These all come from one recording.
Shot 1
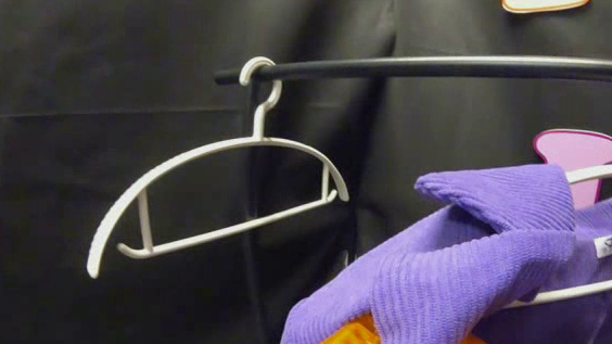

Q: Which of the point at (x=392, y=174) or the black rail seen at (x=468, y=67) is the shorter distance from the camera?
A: The black rail seen at (x=468, y=67)
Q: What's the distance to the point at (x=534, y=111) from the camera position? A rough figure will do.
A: Around 19in
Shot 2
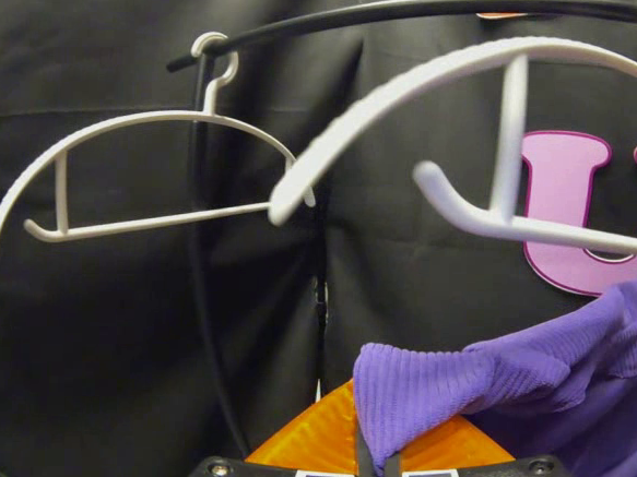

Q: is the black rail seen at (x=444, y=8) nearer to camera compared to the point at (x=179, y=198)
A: Yes
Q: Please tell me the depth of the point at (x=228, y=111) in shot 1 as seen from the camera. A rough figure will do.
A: Around 19in
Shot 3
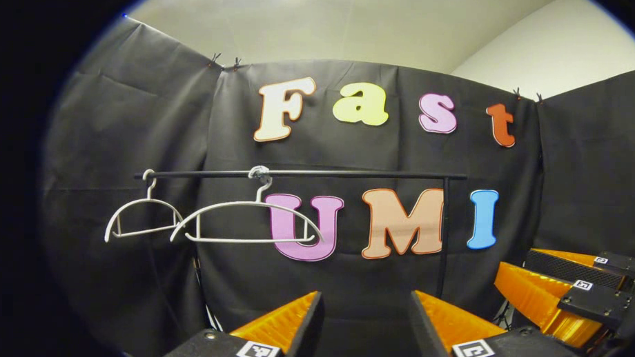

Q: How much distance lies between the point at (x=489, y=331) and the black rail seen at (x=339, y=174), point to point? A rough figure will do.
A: Around 18in
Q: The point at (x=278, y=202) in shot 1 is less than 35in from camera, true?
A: Yes
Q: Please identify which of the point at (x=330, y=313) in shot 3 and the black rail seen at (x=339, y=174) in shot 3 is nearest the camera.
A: The black rail seen at (x=339, y=174) in shot 3
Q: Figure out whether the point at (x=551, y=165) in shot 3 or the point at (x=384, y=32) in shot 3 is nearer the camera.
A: The point at (x=551, y=165) in shot 3
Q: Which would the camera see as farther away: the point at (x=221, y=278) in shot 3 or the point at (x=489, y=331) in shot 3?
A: The point at (x=221, y=278) in shot 3
